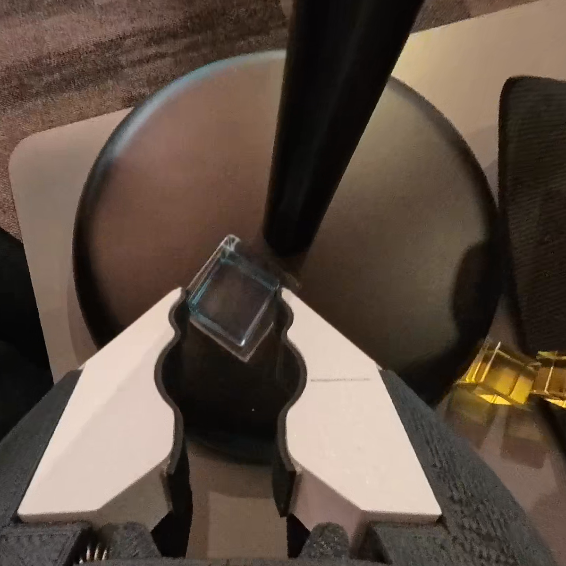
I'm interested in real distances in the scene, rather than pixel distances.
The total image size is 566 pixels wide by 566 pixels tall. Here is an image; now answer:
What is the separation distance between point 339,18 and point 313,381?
0.078 metres

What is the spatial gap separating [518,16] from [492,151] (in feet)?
0.342

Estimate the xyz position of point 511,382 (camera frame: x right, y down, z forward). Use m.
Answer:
(0.117, 0.054, 0.212)

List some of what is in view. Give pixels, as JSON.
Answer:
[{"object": "clear blue cube", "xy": [233, 308]}]

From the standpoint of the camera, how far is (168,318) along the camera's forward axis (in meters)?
0.110

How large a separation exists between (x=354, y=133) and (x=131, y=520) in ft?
0.380

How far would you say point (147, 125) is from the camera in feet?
0.715

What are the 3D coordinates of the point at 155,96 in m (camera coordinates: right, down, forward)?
(-0.075, -0.106, 0.225)

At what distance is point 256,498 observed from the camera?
200 mm

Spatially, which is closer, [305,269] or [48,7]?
[305,269]

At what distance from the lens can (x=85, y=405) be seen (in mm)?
77

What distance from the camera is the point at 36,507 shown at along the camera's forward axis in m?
0.055

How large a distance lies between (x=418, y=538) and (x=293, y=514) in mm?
24

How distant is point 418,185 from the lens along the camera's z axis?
226 millimetres

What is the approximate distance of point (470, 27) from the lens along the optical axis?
0.990 feet

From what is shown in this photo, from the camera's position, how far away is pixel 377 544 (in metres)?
0.058
